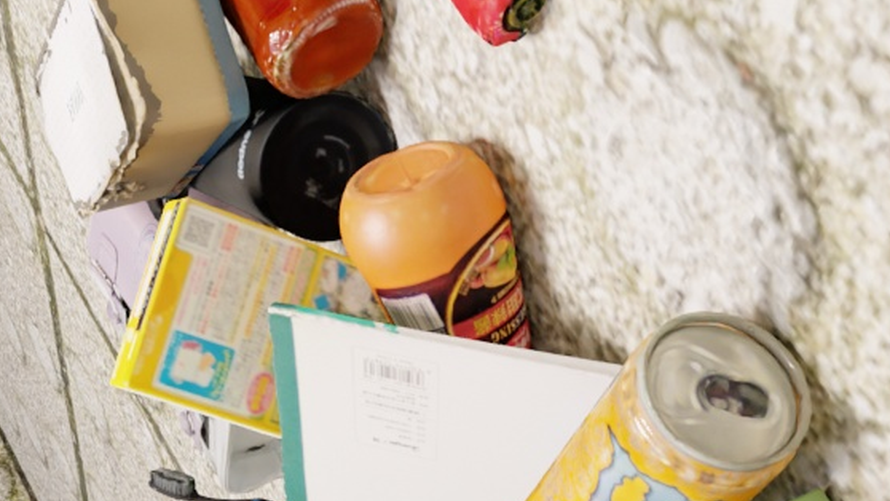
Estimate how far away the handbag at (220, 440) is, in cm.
91.0
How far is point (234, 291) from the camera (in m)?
0.637
